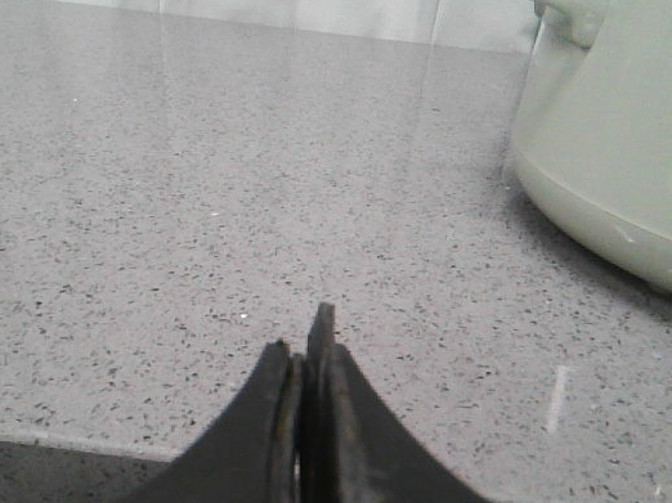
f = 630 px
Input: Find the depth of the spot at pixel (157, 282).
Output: Close to 25.4 cm.
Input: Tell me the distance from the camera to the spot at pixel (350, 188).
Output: The spot at pixel (350, 188) sits about 35.7 cm away.
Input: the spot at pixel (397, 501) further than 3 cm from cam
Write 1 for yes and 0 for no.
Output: 1
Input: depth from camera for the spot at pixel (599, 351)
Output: The depth is 24.7 cm.
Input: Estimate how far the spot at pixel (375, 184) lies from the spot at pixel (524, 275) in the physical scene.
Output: Approximately 10.8 cm.
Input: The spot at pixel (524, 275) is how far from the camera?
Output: Looks like 29.2 cm.
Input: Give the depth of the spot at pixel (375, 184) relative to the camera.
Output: Roughly 36.4 cm from the viewpoint.
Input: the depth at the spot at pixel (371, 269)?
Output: 28.1 cm, roughly.
